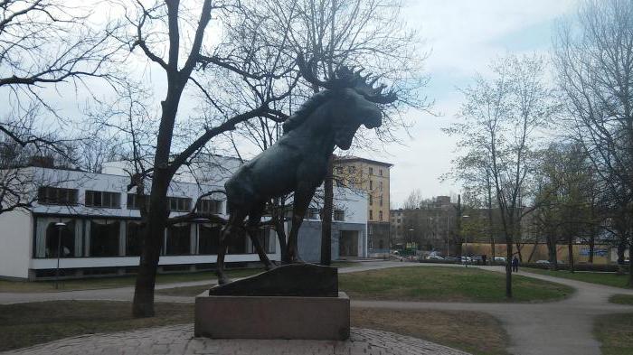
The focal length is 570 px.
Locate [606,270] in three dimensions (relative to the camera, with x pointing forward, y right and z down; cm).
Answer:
(5325, 2728, 877)

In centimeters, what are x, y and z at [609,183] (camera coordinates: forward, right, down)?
(1802, 934, 20)

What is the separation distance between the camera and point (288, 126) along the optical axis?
8.23 meters

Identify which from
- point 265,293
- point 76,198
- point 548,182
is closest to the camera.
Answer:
point 265,293

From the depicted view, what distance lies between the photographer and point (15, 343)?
31.3 ft

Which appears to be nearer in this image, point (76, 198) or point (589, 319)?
point (589, 319)

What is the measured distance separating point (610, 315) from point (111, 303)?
17607mm

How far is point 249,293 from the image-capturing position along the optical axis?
23.7ft

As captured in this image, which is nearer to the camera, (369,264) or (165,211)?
(165,211)

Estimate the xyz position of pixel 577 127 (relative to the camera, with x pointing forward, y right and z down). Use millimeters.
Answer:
(22219, 10246, -1953)

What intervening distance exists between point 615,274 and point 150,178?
4313cm

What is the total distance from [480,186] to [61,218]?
2786 centimetres

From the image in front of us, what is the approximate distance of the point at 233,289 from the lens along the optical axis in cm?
725

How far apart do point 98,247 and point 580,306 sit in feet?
103

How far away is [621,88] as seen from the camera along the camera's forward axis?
63.6ft

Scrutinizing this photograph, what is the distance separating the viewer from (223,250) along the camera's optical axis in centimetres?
823

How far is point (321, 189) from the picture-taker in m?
27.2

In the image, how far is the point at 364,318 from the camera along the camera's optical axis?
16.3m

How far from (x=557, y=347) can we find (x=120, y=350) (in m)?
10.5

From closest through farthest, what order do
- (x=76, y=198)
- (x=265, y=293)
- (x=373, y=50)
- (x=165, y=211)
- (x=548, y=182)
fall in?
(x=265, y=293) < (x=165, y=211) < (x=373, y=50) < (x=548, y=182) < (x=76, y=198)

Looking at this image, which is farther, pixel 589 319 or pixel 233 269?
pixel 233 269

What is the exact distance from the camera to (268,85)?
17125 millimetres

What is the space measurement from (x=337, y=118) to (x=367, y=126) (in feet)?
1.55
